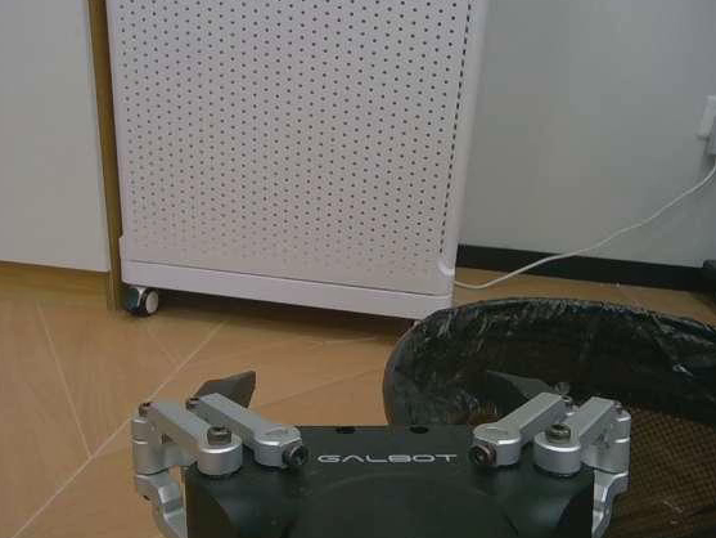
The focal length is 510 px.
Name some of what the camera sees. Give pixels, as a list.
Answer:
- bin (575, 349)
- white cable (557, 258)

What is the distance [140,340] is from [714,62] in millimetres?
1243

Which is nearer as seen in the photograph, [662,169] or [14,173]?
[14,173]

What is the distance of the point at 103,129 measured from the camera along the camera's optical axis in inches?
30.81

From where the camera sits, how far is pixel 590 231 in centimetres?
120.6

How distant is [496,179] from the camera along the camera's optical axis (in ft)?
3.94

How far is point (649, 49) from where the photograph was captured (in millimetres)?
1073

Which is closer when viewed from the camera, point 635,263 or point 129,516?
point 129,516

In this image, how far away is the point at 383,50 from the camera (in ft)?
2.25

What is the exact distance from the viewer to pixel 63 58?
748 millimetres

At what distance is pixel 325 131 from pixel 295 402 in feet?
1.25

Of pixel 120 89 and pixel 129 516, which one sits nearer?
pixel 129 516

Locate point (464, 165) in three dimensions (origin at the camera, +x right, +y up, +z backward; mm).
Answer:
(152, 148, -726)

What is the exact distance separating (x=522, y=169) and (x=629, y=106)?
10.02 inches

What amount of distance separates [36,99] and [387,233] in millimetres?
586

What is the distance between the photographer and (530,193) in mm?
1200

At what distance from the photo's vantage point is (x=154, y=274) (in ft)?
2.77

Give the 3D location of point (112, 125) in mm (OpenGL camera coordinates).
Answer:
(-388, 227, -788)
